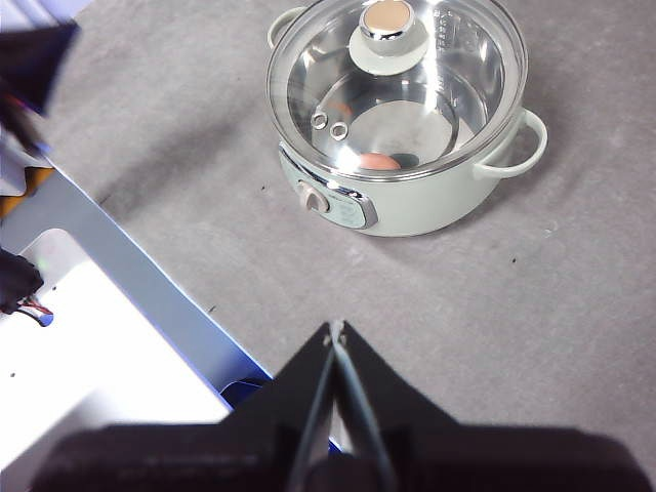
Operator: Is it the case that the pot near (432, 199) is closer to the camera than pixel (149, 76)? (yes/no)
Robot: yes
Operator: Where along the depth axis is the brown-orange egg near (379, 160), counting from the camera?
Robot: 50.0 cm
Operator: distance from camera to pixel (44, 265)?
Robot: 57.2 cm
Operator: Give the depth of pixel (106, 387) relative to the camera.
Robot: 49.2 cm
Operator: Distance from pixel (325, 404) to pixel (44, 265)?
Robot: 58.8 cm
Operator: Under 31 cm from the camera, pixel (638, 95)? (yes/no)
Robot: no
